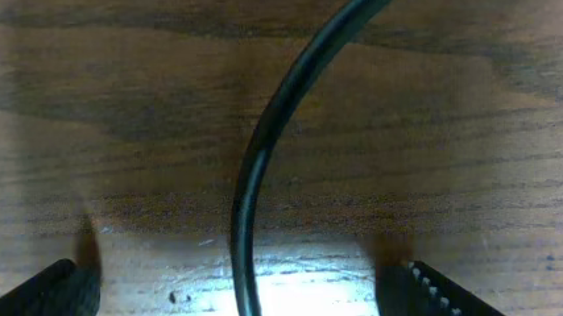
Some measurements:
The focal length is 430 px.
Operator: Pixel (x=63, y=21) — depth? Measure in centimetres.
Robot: 7.7 cm
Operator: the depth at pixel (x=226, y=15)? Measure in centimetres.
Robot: 7.9 cm
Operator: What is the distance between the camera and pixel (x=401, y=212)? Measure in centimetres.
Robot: 9.5 cm
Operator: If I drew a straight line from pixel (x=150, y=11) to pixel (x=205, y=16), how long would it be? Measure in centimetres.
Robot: 1.0 cm
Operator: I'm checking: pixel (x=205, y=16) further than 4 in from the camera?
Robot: No
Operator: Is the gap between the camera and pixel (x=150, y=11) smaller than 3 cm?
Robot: No
